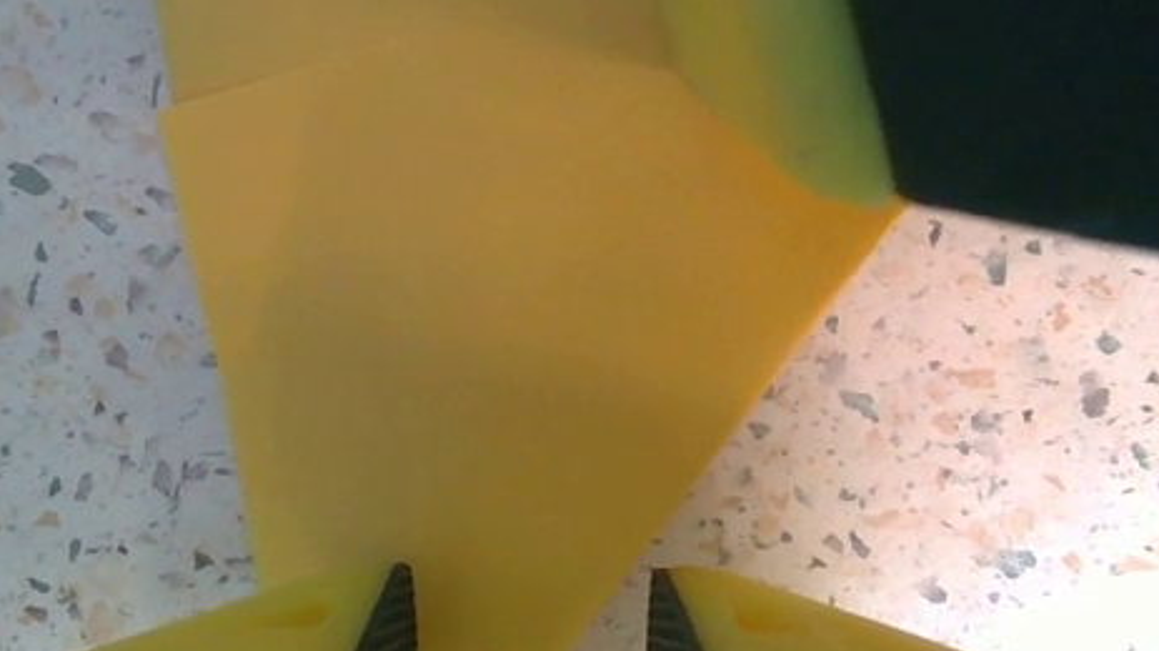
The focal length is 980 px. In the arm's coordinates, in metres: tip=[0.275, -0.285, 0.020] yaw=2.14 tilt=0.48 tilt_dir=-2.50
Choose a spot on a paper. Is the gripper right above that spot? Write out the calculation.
Paper: pixel (469, 331)
Where the gripper would land: (535, 582)
Offset right in the picture: about -0.006 m
Offset up in the picture: about 0.025 m
Picture right, in the arm's axes = (cos(yaw), sin(yaw)) = (cos(2.14), sin(2.14)) = (-0.539, 0.842)
Picture up, in the arm's axes = (-sin(yaw), cos(yaw)) = (-0.842, -0.539)
Move = offset right * picture right + offset up * picture up = -0.006 * (-0.539, 0.842) + 0.025 * (-0.842, -0.539) = (-0.018, -0.019) m
Goal = tip + move = (0.275, -0.285) + (-0.018, -0.019) = (0.257, -0.304) m
Length of the move = sqrt((-0.018)^2 + (-0.019)^2) = 0.026 m
Lined up (within 0.02 m)? 0.026 >= 0.02, so no
